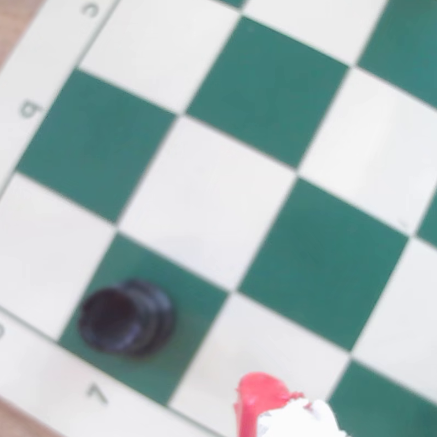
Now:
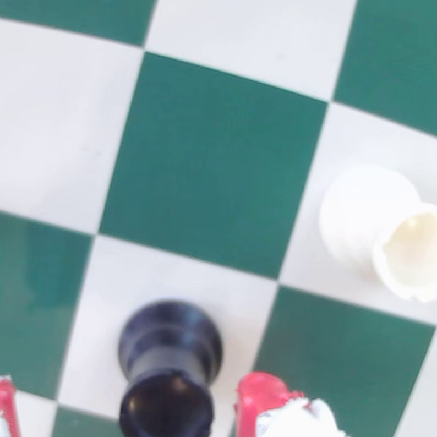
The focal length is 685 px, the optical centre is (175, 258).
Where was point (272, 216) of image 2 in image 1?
out of view
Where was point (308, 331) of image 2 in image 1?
[414, 0]
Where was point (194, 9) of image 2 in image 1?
out of view
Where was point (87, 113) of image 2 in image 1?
out of view
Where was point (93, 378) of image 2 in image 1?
out of view
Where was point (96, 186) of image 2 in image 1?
out of view
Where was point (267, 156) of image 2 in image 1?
out of view
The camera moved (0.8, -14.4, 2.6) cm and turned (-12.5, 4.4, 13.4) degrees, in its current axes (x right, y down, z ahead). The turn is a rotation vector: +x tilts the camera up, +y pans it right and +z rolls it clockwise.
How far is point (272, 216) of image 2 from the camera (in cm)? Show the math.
Match in image 1: out of view, so can't triangulate
Estimated depth ≈ 13.1 cm
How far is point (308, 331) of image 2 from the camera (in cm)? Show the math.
Match in image 1: (414, 0)
Lens distortion: too large to triangulate
Estimated depth ≈ 13.6 cm
